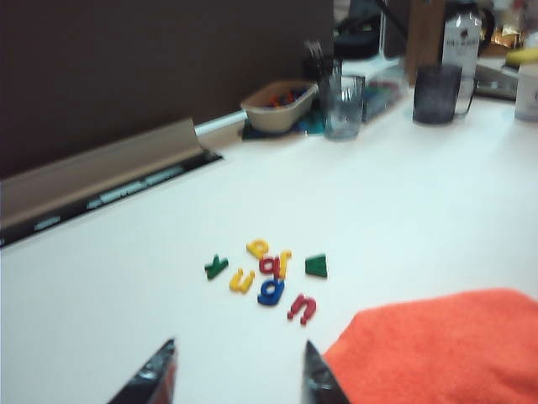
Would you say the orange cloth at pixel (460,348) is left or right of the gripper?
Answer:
Right.
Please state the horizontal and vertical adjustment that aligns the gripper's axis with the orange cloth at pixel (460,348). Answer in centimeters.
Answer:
15.0 cm to the right; 16.2 cm down.
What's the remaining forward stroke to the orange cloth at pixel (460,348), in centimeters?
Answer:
14.1 cm.
